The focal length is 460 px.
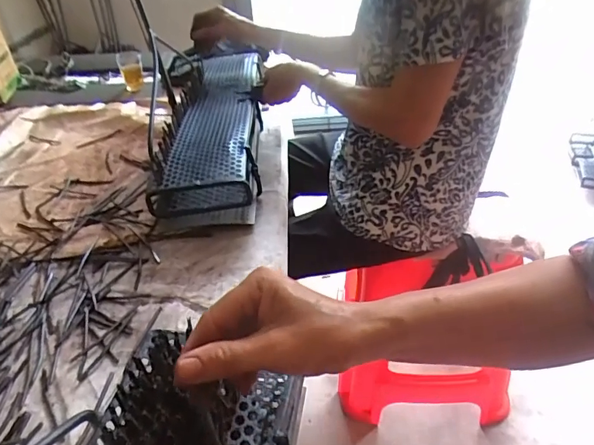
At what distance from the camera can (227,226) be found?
0.69 meters

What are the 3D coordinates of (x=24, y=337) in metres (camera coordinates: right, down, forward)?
(-0.321, 0.135, 0.537)

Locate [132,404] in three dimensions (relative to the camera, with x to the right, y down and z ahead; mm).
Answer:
(-118, 131, 328)

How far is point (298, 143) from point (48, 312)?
0.67m

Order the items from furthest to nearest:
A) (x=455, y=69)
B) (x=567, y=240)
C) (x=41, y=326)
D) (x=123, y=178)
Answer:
(x=567, y=240), (x=123, y=178), (x=455, y=69), (x=41, y=326)

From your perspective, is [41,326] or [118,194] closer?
[41,326]

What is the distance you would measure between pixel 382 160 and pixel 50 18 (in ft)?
5.74

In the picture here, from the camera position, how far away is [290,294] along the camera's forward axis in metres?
0.29

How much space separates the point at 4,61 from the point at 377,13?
1054 mm

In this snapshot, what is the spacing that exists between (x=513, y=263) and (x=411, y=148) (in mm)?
299

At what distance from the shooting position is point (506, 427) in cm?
104.2

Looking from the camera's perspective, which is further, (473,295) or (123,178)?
(123,178)

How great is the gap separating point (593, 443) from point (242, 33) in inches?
46.81

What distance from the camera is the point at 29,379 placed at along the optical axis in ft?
1.60

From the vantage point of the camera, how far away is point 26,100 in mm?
1202

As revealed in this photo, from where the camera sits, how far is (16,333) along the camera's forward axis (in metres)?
0.54

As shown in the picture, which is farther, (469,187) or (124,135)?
(124,135)

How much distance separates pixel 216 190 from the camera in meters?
0.66

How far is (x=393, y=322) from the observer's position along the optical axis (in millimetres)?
299

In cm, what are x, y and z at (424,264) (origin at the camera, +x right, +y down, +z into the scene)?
(23.1, 7.6, 82.7)

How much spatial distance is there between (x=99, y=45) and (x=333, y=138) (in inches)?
52.87

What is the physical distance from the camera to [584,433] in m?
1.01

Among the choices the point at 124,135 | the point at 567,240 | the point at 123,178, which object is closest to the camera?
the point at 123,178
